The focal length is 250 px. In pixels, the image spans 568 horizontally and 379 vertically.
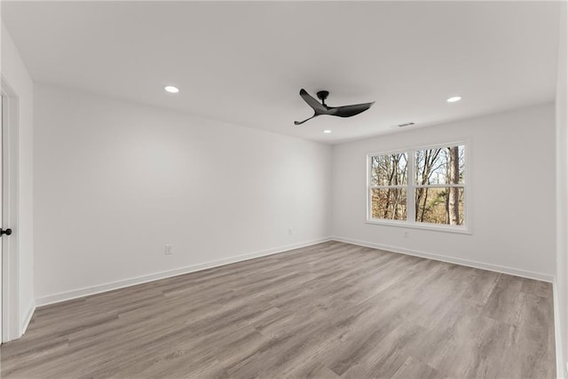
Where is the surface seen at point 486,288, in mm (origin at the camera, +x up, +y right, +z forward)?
(-1242, 2557, 3127)

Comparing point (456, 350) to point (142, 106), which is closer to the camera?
point (456, 350)

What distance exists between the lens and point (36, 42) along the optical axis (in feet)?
6.56

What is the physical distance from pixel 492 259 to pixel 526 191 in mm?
1129

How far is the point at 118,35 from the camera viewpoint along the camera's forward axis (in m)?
1.91

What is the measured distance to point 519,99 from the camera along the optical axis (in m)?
3.25

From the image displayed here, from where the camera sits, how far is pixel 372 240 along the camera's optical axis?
17.7ft

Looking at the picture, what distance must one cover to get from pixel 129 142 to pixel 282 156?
2729 mm

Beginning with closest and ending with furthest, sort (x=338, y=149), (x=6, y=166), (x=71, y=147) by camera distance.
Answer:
1. (x=6, y=166)
2. (x=71, y=147)
3. (x=338, y=149)

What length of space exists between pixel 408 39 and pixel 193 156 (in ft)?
10.4

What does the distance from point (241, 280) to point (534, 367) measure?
2.90 metres

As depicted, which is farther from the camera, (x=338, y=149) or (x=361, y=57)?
(x=338, y=149)

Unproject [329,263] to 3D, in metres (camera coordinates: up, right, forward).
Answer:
(-1.26, 0.78, 4.23)

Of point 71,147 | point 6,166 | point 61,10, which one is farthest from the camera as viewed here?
point 71,147

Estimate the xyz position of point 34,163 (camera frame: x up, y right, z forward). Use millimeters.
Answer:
(280, -2715, 2695)

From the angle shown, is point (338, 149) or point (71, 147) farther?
point (338, 149)

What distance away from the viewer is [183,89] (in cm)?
293

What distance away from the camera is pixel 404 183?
201 inches

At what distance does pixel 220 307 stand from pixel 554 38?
12.3 ft

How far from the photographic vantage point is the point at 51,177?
2.79m

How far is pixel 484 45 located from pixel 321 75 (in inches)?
53.2

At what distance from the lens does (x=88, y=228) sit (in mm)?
3020

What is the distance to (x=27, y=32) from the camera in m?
1.87
